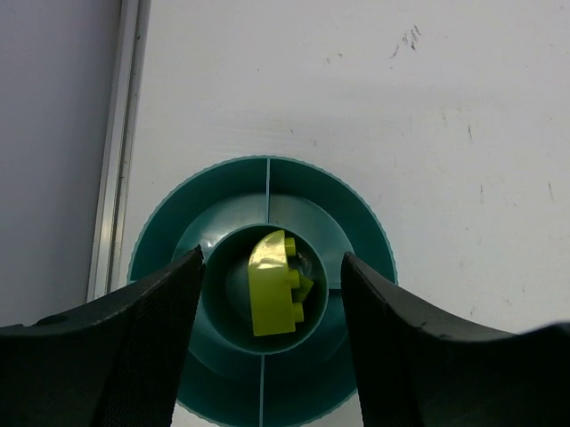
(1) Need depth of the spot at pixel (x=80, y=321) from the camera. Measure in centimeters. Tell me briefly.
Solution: About 7.4 centimetres.
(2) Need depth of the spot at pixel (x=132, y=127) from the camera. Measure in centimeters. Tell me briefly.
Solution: About 30.8 centimetres.
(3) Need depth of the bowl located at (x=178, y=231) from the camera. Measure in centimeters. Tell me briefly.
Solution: About 22.9 centimetres.
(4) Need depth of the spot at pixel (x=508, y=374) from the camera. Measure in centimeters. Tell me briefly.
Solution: About 4.4 centimetres.
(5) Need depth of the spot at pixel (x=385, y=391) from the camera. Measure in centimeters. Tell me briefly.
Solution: About 8.5 centimetres.
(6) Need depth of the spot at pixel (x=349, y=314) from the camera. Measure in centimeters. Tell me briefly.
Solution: About 13.1 centimetres.
